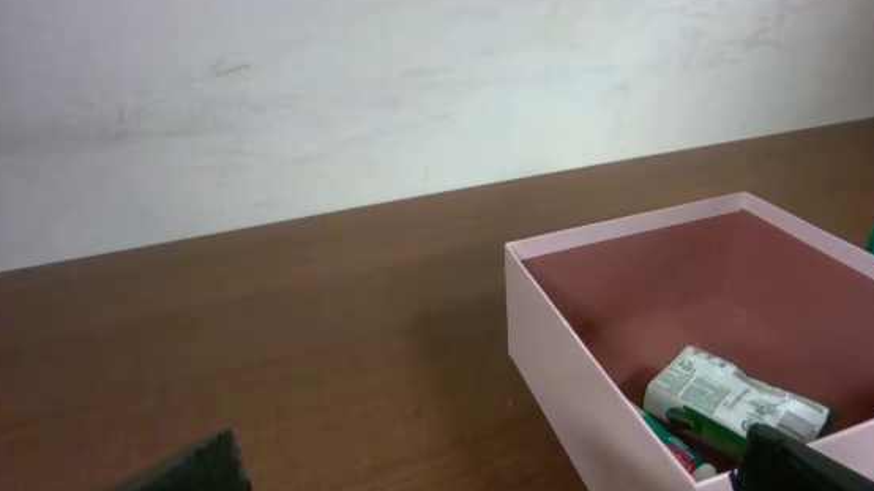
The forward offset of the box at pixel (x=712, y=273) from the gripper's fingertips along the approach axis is 11 inches.
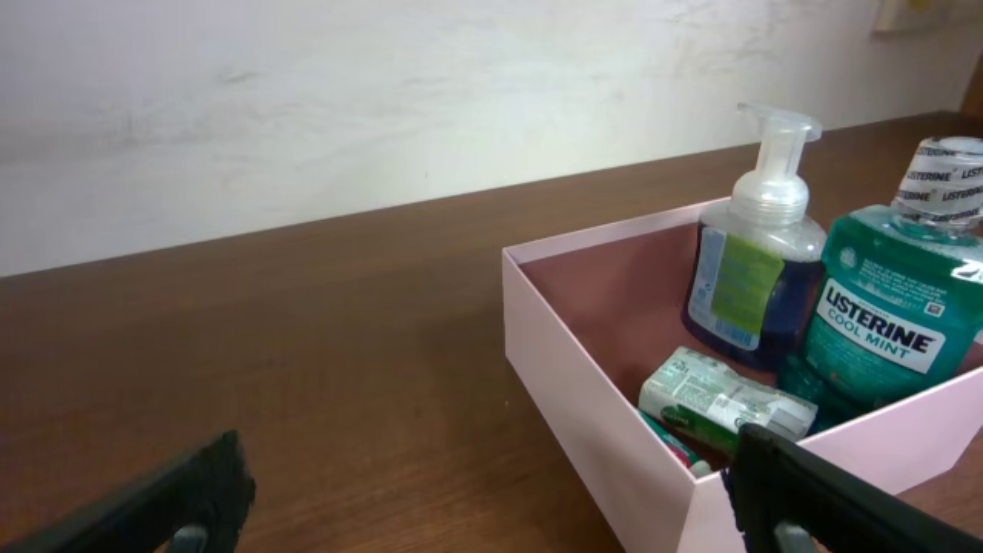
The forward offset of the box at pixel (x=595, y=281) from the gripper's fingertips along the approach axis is 10 inches.
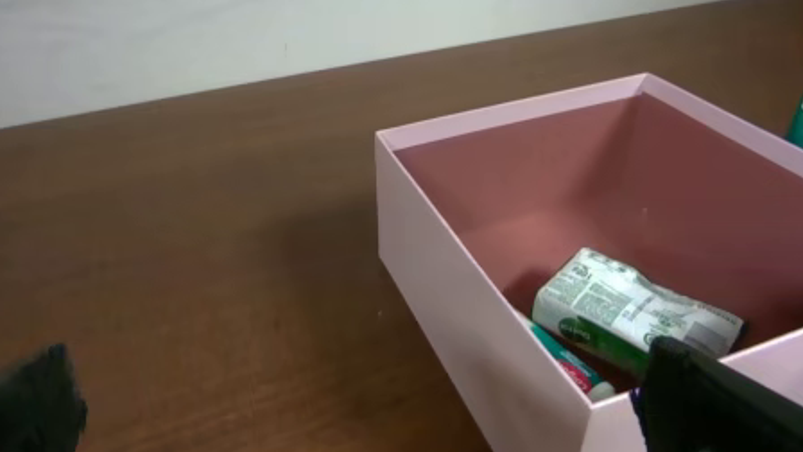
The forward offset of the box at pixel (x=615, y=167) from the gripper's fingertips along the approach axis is 12 inches.
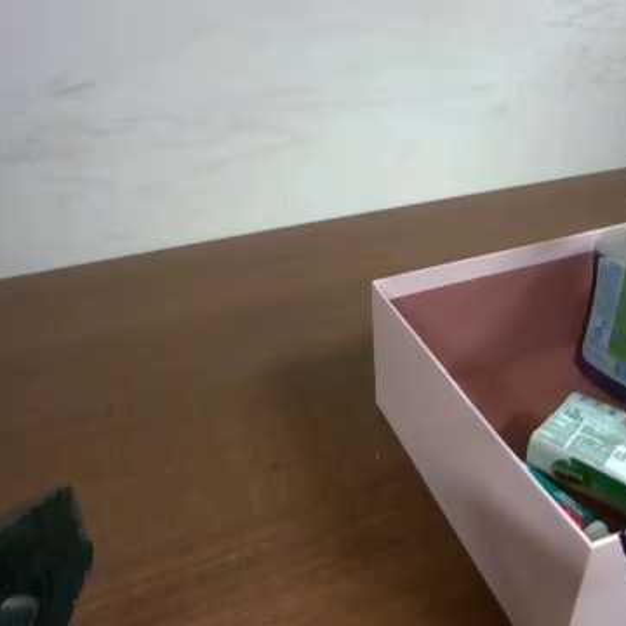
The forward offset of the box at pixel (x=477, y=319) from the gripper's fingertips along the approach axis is 10 inches.
